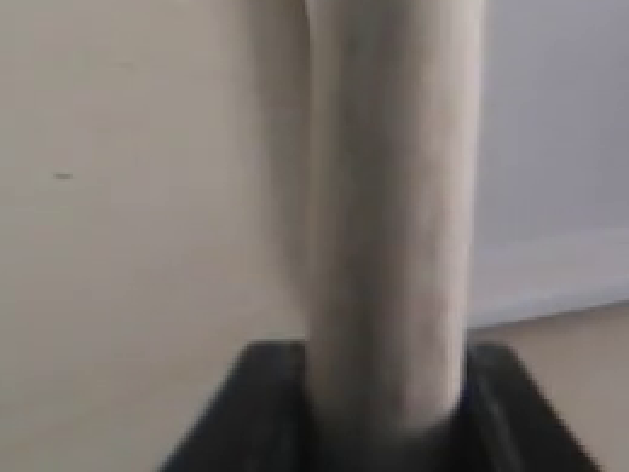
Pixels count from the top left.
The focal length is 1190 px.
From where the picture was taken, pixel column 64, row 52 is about twenty-nine centimetres away.
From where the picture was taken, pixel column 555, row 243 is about thirty-two centimetres away.
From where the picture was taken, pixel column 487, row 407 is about ten centimetres away.
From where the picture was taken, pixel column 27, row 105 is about twenty-nine centimetres away.
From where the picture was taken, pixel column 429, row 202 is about nine centimetres away.
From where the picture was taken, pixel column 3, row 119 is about twenty-nine centimetres away.
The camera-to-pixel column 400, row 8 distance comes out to eight centimetres.
